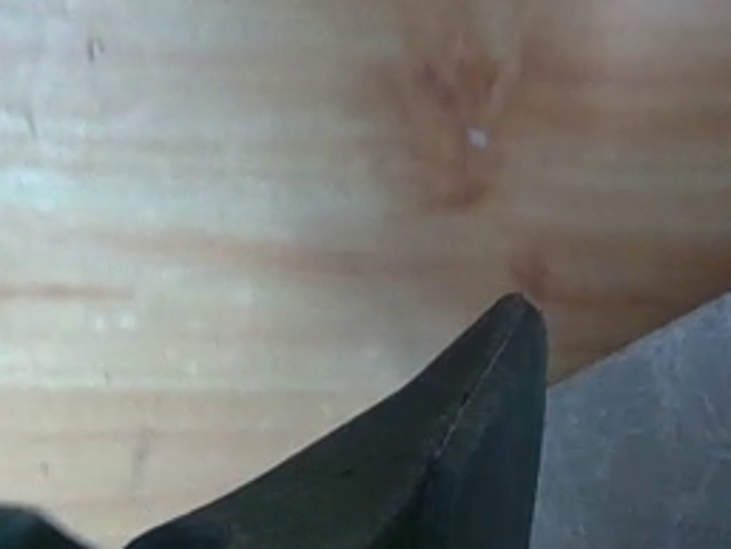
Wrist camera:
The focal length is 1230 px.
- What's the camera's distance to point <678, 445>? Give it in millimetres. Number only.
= 153
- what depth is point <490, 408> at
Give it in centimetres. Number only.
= 10.6
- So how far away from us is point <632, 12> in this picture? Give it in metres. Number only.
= 0.164
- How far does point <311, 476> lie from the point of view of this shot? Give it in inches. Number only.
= 3.6
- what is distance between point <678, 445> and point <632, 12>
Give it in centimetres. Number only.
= 5.9
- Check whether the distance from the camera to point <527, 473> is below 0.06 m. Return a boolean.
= false
